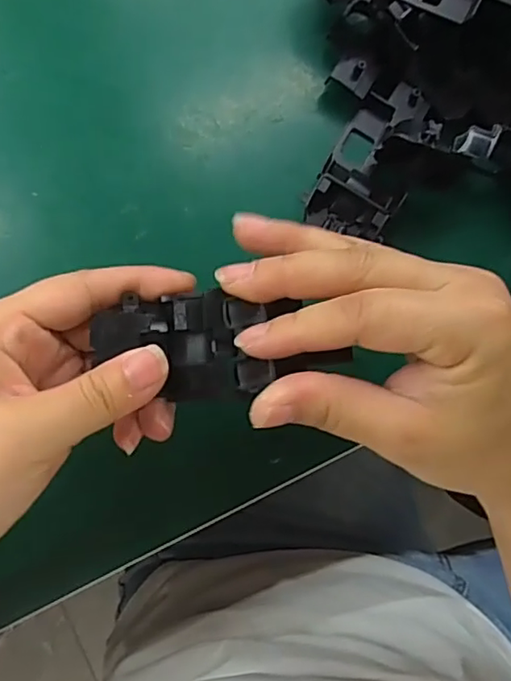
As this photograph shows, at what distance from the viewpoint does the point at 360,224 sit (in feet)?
0.923

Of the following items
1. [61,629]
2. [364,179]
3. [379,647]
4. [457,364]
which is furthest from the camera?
[61,629]

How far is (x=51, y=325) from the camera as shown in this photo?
210 mm

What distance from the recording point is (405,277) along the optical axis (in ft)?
0.644

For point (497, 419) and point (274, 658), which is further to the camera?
point (274, 658)

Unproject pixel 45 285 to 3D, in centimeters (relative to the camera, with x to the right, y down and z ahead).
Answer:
(-7.8, -2.1, 21.1)

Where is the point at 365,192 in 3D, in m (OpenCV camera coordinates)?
(0.054, -0.073, 0.279)

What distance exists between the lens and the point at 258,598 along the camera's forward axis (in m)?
0.380

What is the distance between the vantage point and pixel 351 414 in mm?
196

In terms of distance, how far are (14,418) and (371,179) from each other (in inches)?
8.05

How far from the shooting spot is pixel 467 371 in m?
0.185

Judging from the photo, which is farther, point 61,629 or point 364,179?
point 61,629

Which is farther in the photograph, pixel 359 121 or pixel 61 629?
pixel 61 629

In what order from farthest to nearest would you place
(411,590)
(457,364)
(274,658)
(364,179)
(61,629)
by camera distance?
(61,629)
(411,590)
(274,658)
(364,179)
(457,364)

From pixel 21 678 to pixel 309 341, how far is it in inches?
41.61

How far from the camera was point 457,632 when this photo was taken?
37.3 cm

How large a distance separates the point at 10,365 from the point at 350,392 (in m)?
0.118

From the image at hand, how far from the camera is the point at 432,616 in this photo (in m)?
0.377

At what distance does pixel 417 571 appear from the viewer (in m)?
0.422

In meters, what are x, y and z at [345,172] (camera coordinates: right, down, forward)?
(0.045, -0.085, 0.286)

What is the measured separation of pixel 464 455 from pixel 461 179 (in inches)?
6.57

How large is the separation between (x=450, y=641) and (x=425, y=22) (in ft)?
1.162

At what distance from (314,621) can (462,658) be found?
0.089 m
